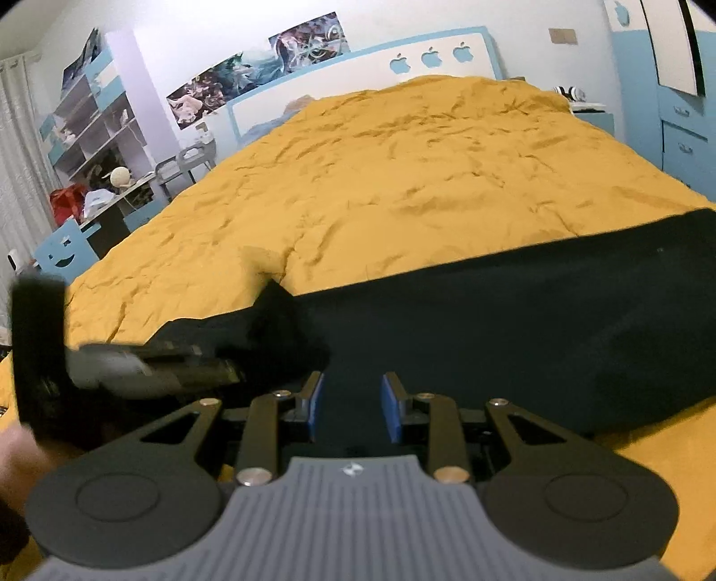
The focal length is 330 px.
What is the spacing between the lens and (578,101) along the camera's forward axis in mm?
1198

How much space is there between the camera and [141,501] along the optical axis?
44 mm

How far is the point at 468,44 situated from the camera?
1.321 metres

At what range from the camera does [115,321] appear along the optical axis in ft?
1.686

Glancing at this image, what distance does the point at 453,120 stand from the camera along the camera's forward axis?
98.2 centimetres

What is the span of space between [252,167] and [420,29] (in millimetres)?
1231

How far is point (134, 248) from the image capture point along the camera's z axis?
2.783 feet

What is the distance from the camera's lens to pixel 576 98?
1212 millimetres

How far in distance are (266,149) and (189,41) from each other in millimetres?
1443

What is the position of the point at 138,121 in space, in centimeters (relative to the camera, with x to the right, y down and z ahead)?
(-155.2, -127.7, 175.8)

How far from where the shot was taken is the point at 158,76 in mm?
1760

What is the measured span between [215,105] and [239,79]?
265 millimetres

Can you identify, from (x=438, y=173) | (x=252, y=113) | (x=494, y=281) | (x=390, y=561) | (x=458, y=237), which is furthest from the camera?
(x=252, y=113)

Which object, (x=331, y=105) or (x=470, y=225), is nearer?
(x=470, y=225)

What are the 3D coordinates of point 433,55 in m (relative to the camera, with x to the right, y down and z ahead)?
(0.403, -1.307, 1.408)

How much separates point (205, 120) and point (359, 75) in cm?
115.4

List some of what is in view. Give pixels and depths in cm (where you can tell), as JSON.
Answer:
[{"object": "cluttered desk", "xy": [99, 179], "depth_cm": 228.2}, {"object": "yellow bed cover", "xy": [403, 170], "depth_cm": 64.6}, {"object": "black pants", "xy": [515, 331]}]

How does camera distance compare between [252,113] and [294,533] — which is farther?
[252,113]
